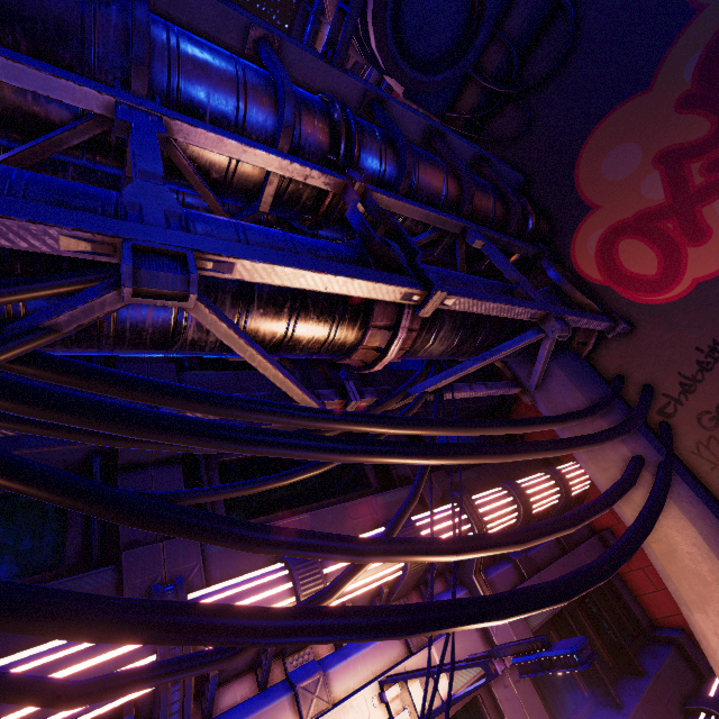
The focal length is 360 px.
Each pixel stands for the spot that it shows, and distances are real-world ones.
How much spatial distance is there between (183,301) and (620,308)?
8.30 metres

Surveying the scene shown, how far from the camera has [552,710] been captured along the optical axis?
20.9 ft

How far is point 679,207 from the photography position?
666cm

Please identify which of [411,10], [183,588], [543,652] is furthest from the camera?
[411,10]

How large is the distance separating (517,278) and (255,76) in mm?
4443

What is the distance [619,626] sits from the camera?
27.4ft

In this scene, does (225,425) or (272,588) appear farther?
(272,588)

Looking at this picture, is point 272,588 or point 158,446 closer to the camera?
point 158,446

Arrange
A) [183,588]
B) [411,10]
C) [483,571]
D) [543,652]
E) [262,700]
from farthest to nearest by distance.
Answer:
[411,10] > [483,571] > [262,700] > [183,588] > [543,652]

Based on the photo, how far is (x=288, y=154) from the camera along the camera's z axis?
4371mm

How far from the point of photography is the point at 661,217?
6.88 metres

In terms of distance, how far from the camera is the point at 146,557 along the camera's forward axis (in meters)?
4.46

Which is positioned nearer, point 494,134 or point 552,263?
point 552,263

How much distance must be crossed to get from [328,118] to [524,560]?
8.96 metres

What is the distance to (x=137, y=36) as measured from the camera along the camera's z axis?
11.0 feet

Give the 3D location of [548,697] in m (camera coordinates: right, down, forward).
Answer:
(3.43, 6.11, 6.51)

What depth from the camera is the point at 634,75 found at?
7.25 metres

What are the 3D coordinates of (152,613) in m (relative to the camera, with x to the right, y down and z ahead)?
(-0.98, 1.21, 1.70)

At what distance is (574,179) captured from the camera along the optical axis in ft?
26.7

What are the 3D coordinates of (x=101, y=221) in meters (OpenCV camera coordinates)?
(-1.52, -0.81, 2.12)

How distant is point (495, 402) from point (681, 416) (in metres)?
4.69

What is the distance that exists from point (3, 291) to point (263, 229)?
2.01m

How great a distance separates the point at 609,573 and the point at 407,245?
3.99 m
